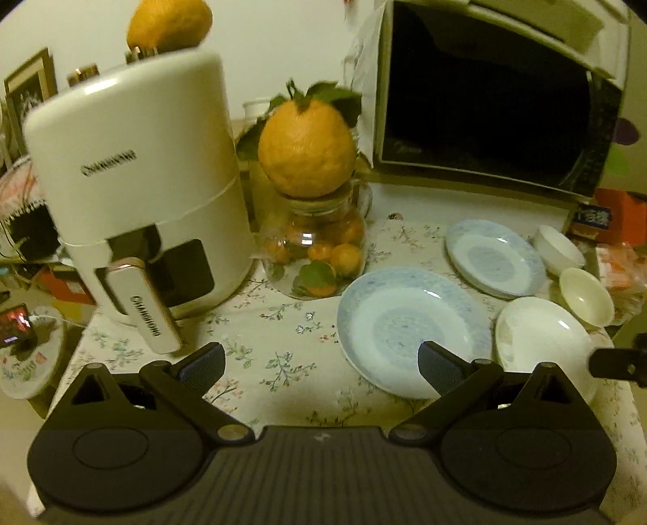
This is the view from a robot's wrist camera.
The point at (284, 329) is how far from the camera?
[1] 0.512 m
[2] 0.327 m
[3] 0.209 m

2

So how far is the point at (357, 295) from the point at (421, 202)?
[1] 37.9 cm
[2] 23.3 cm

2

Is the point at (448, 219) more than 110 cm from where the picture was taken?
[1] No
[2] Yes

1

